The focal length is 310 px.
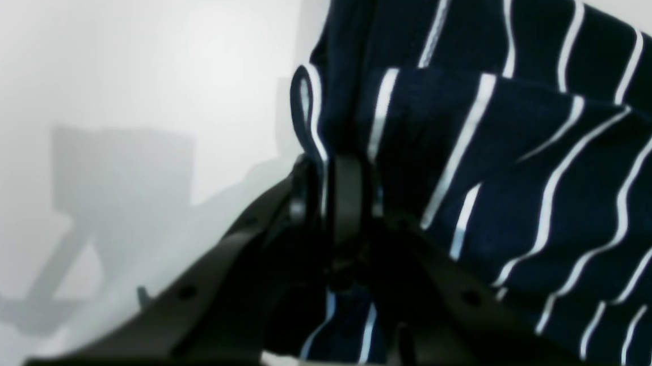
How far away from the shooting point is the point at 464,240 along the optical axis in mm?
128

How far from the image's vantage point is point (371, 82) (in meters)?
0.108

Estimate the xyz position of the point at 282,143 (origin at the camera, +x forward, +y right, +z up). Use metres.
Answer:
(0.132, -0.018, 0.017)

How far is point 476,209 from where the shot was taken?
12.6 centimetres

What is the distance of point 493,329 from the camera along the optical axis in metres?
0.054

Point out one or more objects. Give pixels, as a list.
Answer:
- striped hem (315, 115)

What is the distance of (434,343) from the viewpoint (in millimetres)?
60

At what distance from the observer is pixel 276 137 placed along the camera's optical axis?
0.131m

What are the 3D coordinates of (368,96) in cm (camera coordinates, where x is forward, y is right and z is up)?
(10.8, 1.5, 3.0)

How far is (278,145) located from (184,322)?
8.7 cm

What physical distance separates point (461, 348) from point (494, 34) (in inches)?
4.45

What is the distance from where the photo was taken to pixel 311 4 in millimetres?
121

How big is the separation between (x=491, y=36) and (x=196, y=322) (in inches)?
5.18

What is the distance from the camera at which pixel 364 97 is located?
108 millimetres
